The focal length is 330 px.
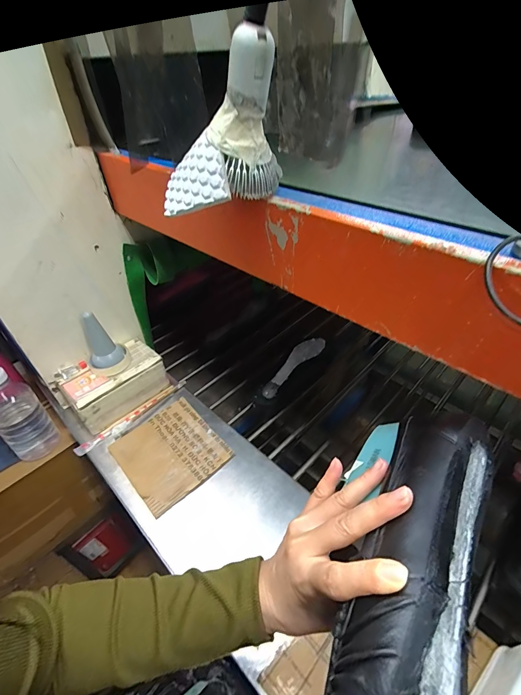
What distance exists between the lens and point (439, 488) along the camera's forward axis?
0.705 ft

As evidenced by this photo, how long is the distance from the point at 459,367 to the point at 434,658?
20.4 cm

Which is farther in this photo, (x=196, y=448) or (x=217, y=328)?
(x=217, y=328)

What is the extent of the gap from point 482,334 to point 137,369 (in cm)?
63.9

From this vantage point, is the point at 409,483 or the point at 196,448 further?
the point at 196,448

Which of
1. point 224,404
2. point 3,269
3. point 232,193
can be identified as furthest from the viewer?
point 224,404

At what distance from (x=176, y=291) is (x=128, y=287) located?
1.099 feet

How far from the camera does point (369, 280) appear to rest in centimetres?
31.0

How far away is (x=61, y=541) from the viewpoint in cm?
89.3

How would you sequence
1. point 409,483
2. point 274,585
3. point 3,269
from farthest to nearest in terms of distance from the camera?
point 3,269, point 274,585, point 409,483

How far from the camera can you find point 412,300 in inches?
11.27

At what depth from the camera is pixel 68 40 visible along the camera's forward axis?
0.467 meters

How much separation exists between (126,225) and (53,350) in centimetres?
30.0

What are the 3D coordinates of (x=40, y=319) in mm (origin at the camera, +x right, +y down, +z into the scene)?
(-427, -54, 649)

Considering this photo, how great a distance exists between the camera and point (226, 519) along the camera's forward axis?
1.877ft

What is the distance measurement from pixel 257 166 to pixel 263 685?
1.945 feet

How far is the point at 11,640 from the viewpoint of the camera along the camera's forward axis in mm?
222

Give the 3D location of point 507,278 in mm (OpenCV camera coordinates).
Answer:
(165, -46, 223)

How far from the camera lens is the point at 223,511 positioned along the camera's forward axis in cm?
58.0

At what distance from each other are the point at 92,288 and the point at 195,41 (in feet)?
1.522

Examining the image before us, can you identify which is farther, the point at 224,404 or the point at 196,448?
the point at 224,404

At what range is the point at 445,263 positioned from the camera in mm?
249

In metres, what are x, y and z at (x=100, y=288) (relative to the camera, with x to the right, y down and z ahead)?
(-0.329, -0.121, 0.686)
